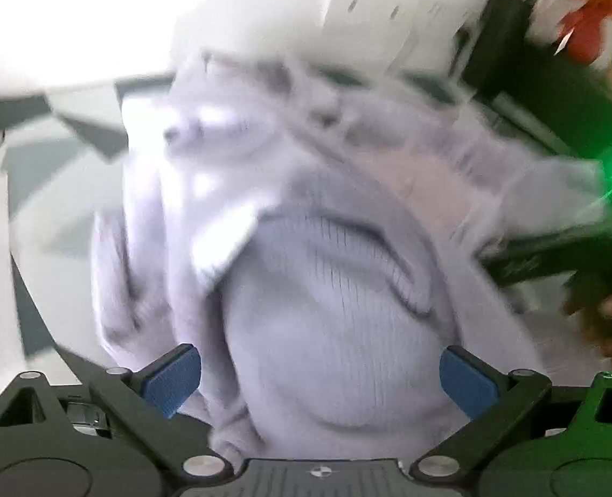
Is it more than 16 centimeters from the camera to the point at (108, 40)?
Yes

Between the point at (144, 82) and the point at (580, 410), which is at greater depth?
point at (144, 82)

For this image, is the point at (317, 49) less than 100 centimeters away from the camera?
Yes

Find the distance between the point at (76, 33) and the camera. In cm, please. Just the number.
36

